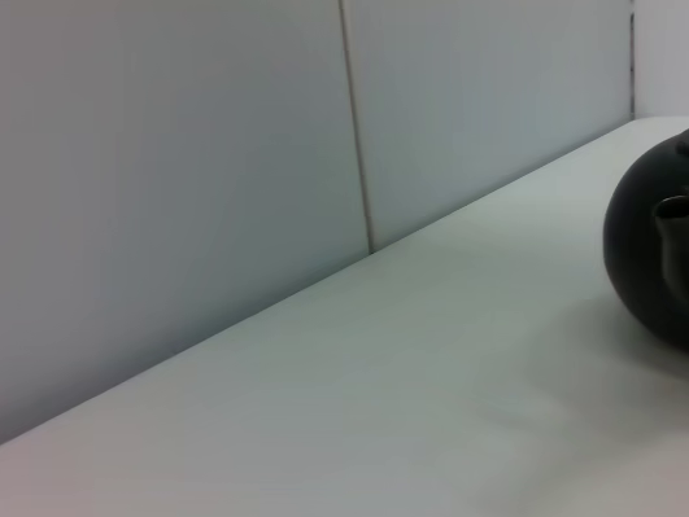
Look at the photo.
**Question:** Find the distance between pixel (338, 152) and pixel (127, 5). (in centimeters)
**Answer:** 16

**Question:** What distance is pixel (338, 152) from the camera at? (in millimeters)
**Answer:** 499

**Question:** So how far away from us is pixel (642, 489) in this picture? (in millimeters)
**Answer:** 268

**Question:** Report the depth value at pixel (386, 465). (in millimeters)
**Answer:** 301

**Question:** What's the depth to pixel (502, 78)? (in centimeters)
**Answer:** 62

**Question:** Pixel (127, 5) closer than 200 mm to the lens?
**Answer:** No.

